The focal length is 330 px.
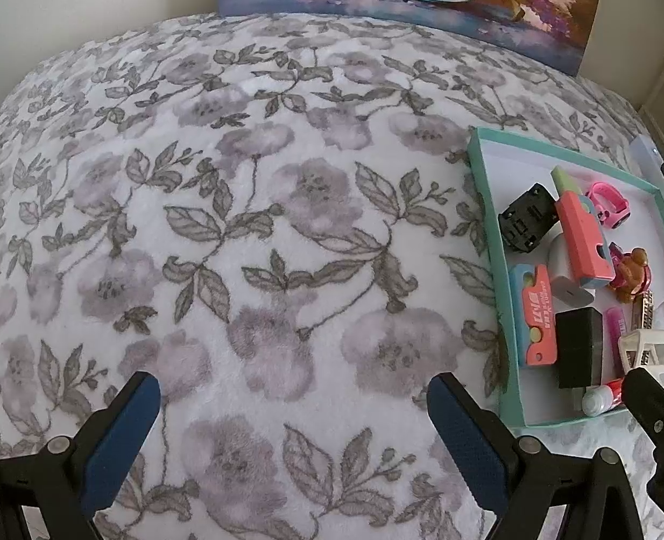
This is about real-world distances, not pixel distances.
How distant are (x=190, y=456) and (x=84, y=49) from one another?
2.334 ft

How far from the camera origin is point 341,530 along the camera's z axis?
5.93 inches

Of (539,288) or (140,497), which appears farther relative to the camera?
(539,288)

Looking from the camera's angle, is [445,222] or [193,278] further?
[445,222]

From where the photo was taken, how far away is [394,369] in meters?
0.194

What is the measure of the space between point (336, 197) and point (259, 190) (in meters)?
0.059

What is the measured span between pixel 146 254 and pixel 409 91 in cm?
29.3

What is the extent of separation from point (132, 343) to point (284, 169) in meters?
0.175

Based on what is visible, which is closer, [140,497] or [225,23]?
[140,497]

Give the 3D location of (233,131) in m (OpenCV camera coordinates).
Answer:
(-0.086, -0.128, 0.273)

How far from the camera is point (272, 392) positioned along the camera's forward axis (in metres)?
0.185

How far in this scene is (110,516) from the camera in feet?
0.449

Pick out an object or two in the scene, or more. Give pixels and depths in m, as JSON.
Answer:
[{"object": "tray", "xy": [484, 193], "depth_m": 0.227}, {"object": "blanket", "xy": [207, 236], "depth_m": 0.227}]

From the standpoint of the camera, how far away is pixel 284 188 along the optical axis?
0.246m

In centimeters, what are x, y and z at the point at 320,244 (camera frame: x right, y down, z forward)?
(-0.8, -1.7, 22.7)

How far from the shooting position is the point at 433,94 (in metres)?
0.303

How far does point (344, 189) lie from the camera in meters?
0.246

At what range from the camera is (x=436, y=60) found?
0.336m
